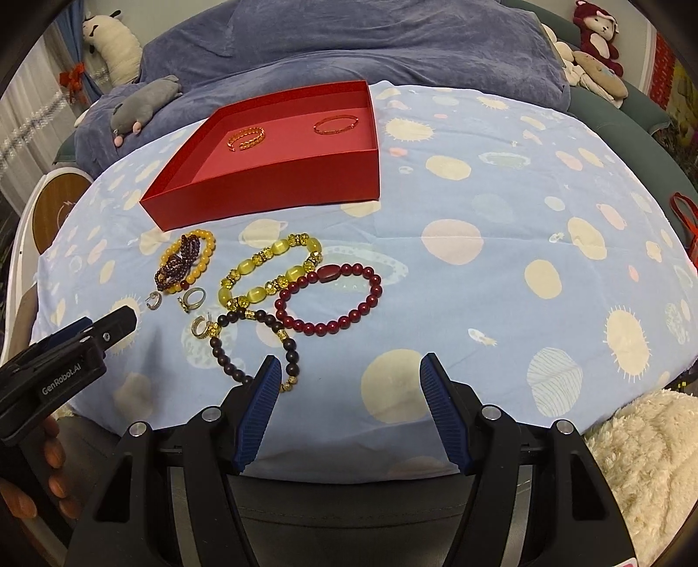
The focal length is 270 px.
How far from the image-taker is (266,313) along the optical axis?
17.7cm

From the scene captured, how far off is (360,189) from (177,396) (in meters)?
0.214

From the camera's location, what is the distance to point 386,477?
12.1cm

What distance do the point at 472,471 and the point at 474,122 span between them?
1.328ft

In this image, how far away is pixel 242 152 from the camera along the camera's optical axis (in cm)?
30.7

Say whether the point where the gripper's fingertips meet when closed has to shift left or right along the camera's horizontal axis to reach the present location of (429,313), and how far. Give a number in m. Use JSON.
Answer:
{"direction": "right", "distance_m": 0.049}

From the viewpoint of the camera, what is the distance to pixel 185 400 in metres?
0.151

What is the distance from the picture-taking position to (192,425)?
6.5 cm

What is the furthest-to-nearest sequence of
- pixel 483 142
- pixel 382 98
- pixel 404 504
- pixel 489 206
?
pixel 382 98 → pixel 483 142 → pixel 489 206 → pixel 404 504

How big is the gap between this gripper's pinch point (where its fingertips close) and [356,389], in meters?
0.026

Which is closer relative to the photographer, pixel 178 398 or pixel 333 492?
pixel 333 492

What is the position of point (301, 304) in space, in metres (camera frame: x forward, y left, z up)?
(0.180, 0.033, -0.007)

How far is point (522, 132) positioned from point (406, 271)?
1.067 feet

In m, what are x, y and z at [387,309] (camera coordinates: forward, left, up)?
(0.171, -0.024, -0.010)

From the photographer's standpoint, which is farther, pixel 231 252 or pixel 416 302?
pixel 231 252

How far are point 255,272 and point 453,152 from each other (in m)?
0.242

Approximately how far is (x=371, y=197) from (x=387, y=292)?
92 millimetres

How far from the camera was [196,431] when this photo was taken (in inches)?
2.49

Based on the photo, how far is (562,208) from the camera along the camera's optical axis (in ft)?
0.666

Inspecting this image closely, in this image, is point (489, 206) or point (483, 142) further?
point (483, 142)

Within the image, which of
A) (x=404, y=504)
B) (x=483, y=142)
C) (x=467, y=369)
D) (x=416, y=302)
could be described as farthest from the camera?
(x=483, y=142)

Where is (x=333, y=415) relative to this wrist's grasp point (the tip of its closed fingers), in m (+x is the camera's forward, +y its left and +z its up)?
(0.012, 0.011, -0.032)

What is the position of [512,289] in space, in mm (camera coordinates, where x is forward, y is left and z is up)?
(167, -115, 3)

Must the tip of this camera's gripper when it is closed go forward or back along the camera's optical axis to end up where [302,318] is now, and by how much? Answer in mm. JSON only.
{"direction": "forward", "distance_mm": 45}

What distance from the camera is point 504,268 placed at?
0.176 m

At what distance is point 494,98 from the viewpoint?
0.360m

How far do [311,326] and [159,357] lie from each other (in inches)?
5.07
